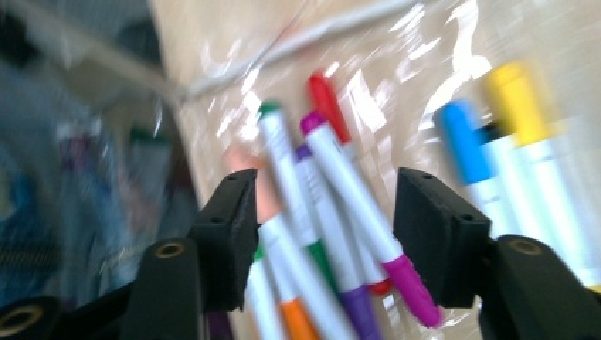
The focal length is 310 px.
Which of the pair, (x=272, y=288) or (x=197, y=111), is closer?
(x=272, y=288)

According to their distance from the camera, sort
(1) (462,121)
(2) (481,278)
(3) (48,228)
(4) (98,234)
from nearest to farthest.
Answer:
(2) (481,278) < (1) (462,121) < (3) (48,228) < (4) (98,234)

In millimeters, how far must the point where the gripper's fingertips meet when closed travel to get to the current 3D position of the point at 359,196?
71

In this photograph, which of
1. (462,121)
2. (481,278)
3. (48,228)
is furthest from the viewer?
(48,228)

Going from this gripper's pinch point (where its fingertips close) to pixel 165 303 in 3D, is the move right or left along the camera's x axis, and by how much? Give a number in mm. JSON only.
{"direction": "left", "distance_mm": 32}

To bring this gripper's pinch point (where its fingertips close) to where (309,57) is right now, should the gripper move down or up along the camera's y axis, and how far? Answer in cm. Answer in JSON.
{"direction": "up", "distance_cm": 7.8}

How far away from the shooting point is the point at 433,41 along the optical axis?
0.615ft

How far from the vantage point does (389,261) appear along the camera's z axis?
17.2 cm

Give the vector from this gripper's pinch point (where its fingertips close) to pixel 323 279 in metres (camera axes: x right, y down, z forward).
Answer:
(0.005, 0.058, 0.068)

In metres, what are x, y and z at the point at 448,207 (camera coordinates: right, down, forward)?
(0.036, 0.009, 0.075)

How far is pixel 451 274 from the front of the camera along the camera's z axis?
72 mm

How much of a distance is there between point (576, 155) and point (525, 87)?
0.175ft

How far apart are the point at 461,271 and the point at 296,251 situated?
11.9cm

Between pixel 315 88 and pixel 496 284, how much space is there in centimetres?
14.5

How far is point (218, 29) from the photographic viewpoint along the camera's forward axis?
0.204 meters

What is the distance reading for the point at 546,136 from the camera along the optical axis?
0.164 metres

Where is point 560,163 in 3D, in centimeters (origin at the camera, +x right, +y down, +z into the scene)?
(14.3, -0.3, 16.8)

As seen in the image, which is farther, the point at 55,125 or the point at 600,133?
the point at 55,125

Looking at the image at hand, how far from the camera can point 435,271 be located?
0.076 m

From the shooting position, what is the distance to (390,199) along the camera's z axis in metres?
0.189

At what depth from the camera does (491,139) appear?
0.559 feet

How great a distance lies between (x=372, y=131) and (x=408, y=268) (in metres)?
0.083

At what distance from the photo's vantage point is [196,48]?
0.205 metres

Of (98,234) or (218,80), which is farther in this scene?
(98,234)

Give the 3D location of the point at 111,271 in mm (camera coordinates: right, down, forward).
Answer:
(-135, 73, 219)

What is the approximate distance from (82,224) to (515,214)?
0.911 ft

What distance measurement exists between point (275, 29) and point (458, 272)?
180 mm
